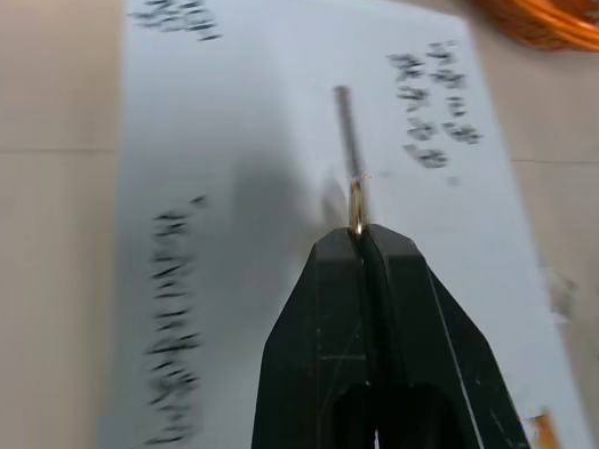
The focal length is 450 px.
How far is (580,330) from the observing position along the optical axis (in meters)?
0.326

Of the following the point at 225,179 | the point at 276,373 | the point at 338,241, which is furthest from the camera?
the point at 225,179

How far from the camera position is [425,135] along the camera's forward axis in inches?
5.69

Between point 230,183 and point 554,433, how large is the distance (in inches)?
4.48

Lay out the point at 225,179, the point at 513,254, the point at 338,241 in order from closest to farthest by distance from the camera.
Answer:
the point at 338,241, the point at 225,179, the point at 513,254

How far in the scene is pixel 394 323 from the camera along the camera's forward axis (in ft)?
0.215

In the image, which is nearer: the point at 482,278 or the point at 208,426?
the point at 208,426

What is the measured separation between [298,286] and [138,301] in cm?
4.5

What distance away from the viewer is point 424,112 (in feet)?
0.482

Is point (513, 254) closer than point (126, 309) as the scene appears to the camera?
No

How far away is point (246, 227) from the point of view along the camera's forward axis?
0.115m

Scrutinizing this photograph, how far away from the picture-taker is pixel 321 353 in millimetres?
62

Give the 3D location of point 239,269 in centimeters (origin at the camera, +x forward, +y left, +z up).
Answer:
(11.2, 1.5, -1.1)

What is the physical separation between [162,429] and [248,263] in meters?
0.041

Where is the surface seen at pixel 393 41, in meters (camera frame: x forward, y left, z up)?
(0.151, -0.032, 0.063)

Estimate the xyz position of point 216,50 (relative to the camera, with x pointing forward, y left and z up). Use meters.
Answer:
(0.129, 0.024, 0.050)

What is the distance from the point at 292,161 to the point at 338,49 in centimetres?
4.5

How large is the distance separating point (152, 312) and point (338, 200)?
57 millimetres

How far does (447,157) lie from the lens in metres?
0.145

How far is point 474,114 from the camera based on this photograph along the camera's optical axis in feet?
0.503

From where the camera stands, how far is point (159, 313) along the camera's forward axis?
0.104 m

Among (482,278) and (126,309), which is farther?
(482,278)

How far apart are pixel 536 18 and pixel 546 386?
346 millimetres
